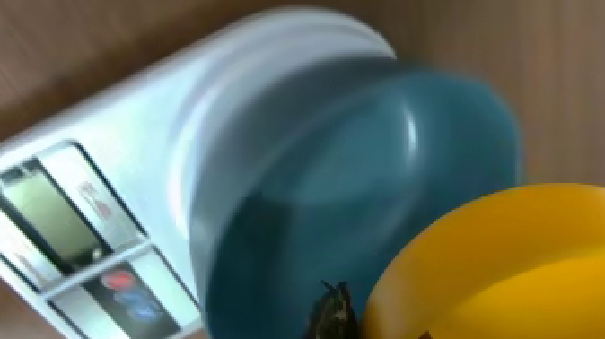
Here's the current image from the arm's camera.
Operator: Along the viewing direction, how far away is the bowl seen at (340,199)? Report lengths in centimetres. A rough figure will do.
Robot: roughly 33 cm
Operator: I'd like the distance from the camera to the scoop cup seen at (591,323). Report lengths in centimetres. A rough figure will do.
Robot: roughly 10 cm
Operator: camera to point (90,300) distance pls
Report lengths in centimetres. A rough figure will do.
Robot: roughly 31 cm
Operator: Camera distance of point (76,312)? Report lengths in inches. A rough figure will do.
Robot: roughly 12 in
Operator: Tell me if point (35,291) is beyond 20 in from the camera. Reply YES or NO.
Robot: NO
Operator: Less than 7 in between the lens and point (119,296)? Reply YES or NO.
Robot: NO
